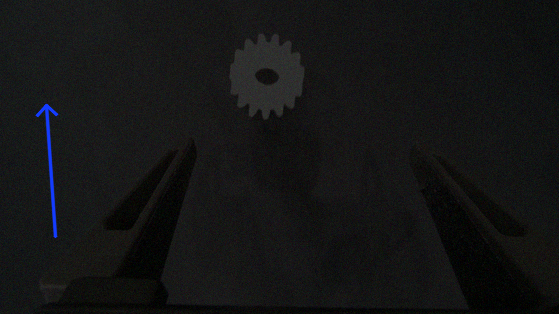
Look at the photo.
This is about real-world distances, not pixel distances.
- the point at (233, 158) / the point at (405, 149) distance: 12 cm
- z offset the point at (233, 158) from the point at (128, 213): 10 cm
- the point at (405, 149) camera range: 19 cm
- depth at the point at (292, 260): 20 cm
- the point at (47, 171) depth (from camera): 18 cm
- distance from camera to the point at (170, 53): 18 cm
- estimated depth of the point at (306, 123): 19 cm
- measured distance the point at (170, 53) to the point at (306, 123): 10 cm
